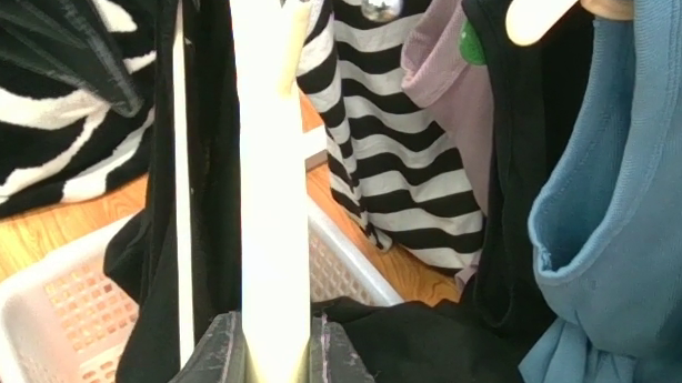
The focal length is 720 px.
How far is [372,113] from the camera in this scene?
56.2 cm

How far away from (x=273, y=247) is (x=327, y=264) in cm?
44.2

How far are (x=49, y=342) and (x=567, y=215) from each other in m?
0.384

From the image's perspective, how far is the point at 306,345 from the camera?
0.122 m

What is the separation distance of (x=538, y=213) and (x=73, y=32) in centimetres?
25.3

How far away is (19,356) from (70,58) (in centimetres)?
27.6

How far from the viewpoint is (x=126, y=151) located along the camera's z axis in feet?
2.386

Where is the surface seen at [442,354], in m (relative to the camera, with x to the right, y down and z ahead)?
(0.068, 0.111, 0.486)

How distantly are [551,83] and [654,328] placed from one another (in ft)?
0.599

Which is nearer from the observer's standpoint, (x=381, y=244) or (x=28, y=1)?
(x=28, y=1)

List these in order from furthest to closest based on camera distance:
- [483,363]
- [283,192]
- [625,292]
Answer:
1. [483,363]
2. [625,292]
3. [283,192]

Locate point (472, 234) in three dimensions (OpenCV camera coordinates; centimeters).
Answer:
(11.1, 3.8, 62.6)

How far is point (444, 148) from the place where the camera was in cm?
59.1

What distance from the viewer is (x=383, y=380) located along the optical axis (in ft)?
1.626

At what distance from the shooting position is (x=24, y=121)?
25.67 inches

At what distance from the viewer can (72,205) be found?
0.688 metres

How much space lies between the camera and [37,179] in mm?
670

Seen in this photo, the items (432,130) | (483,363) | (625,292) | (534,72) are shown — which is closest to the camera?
(534,72)

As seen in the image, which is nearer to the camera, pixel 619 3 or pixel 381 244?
pixel 619 3

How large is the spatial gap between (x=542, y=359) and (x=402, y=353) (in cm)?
11.5

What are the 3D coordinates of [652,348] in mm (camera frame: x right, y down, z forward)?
(203, 103, 481)

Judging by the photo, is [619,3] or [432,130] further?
[432,130]

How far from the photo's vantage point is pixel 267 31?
148 millimetres
